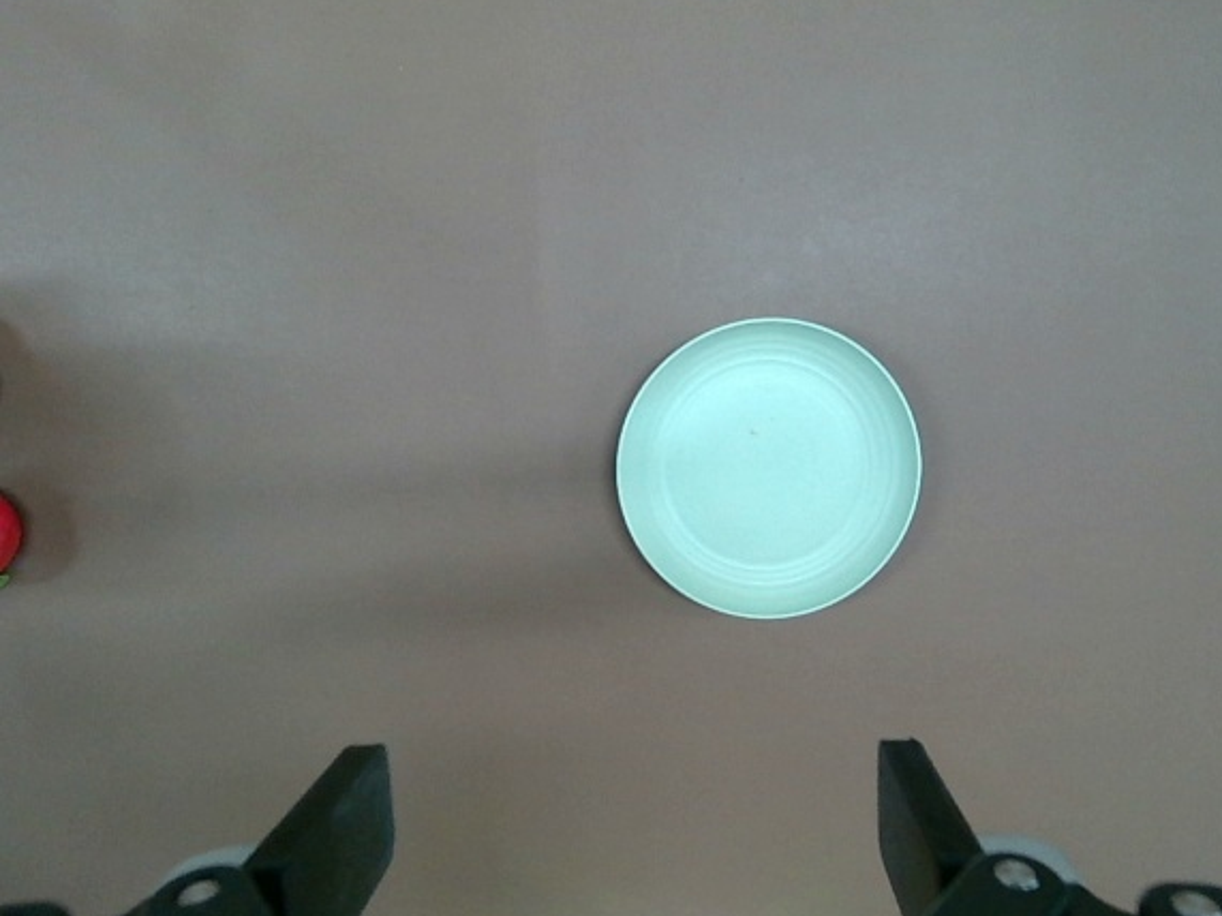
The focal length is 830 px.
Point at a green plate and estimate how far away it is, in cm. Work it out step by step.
Pixel: (767, 446)
Edges: (617, 468), (919, 468)
Size in pixels = 919 - 617 = 302 px
Physical size ≈ 22.2 cm
Distance = focal length × physical size / size in pixels = 830 × 22.2 / 302 = 61.0 cm
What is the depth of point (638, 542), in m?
0.62
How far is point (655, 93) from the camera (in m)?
0.59
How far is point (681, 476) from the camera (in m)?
0.62
